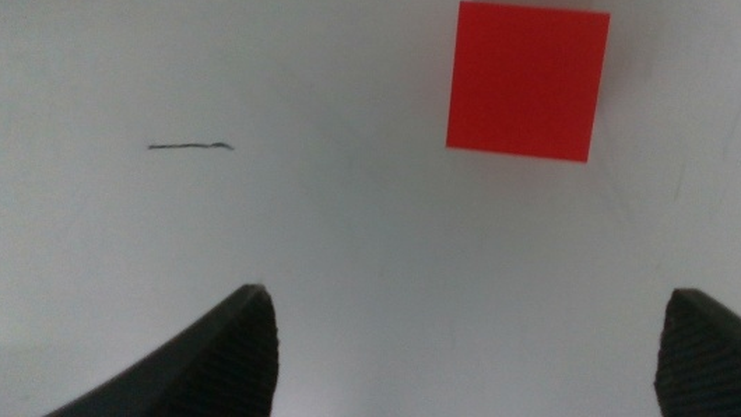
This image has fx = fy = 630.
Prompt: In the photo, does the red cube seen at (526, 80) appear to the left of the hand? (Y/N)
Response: N

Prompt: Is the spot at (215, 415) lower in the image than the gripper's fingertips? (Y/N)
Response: Y

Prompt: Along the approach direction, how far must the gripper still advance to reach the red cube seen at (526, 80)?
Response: approx. 10.1 centimeters

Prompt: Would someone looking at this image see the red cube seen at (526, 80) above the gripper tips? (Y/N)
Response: Y

